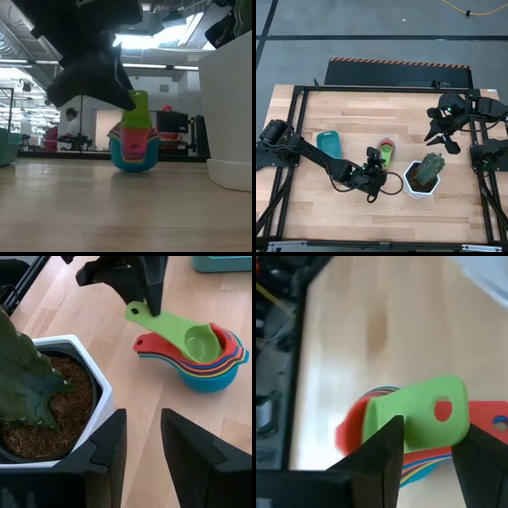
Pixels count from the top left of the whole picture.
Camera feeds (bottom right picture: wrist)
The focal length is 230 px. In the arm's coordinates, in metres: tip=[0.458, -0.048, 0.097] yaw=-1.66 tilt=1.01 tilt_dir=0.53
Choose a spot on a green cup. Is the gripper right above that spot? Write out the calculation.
Green cup: at (420, 413)
Where the gripper would land: (425, 423)
Error right in the picture ≈ 0.002 m
Error up in the picture ≈ 0.003 m
Picture right, in the arm's axes = (cos(yaw), sin(yaw)) = (cos(-1.66), sin(-1.66)) = (-0.089, -0.996)
Picture up, in the arm's axes = (-sin(yaw), cos(yaw)) = (0.996, -0.089)
Move = error right × picture right + error up × picture up = 0.002 × (-0.089, -0.996) + 0.003 × (0.996, -0.089) = (0.003, -0.002) m
Goal = tip + move = (0.458, -0.048) + (0.003, -0.002) = (0.461, -0.050) m
Distance to move = √(0.003² + (-0.002)²) = 0.004 m
Lined up (within 0.02 m)? 0.004 < 0.02, so yes
